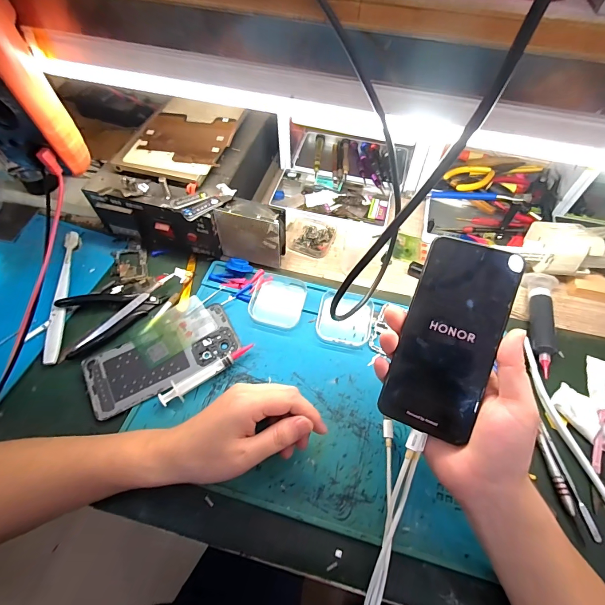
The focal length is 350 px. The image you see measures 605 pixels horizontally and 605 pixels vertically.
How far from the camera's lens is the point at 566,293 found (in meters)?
0.447

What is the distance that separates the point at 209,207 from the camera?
1.291 feet

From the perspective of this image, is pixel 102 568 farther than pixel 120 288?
Yes

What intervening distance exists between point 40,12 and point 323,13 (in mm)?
225

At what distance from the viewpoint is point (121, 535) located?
3.088 ft

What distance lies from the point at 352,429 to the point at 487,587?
15.9 cm

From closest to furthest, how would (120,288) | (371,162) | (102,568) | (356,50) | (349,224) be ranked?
(356,50) → (120,288) → (349,224) → (371,162) → (102,568)

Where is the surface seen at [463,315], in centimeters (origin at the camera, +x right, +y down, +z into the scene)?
(13.2, 1.0, 28.0)

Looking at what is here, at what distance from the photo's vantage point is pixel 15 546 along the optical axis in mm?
856

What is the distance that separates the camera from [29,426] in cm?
35.5

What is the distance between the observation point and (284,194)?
1.748 ft

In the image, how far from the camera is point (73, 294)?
43.0 centimetres

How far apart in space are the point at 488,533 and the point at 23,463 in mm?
364

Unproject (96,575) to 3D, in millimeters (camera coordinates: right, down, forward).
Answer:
(-509, 676, 896)

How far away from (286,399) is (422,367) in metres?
0.117

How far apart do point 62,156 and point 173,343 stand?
211mm

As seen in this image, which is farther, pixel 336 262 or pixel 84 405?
pixel 336 262

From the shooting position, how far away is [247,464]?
0.289 metres

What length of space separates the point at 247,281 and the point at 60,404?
0.766 feet

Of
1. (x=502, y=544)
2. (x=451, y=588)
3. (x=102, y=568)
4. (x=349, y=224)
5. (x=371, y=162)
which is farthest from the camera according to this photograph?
(x=102, y=568)

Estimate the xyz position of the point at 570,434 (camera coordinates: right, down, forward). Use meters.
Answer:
(0.269, 0.132, 0.345)

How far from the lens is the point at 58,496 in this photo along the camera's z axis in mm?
286

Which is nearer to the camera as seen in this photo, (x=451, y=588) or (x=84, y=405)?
(x=451, y=588)
